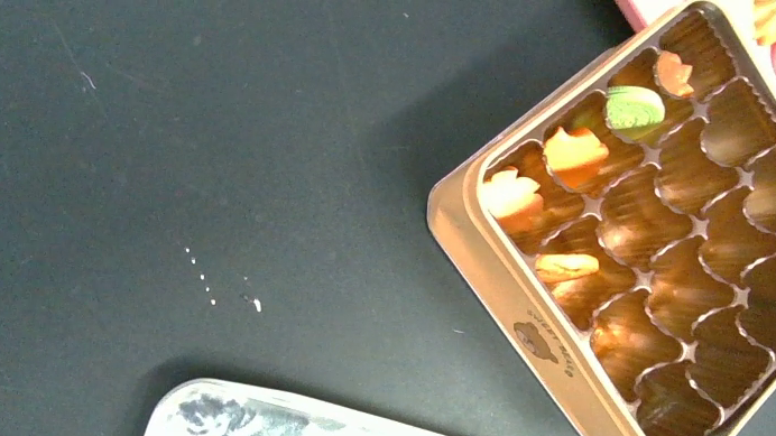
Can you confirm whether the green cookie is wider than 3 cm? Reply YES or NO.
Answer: NO
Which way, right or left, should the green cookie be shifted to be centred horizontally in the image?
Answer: left
